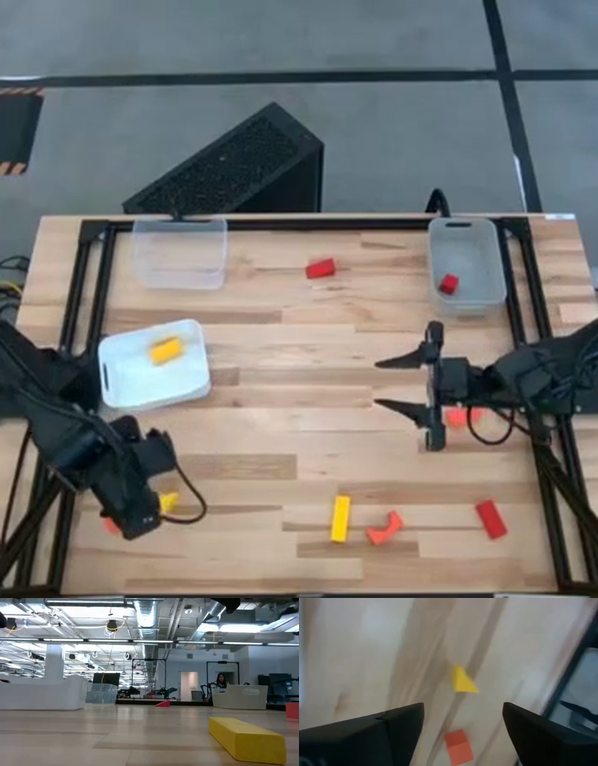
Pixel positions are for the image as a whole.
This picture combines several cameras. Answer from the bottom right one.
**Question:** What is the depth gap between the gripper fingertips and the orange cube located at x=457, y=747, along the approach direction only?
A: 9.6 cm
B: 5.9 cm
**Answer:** B

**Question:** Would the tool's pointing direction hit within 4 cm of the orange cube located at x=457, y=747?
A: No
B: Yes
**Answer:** A

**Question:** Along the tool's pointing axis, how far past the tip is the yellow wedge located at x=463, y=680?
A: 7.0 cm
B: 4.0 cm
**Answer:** A

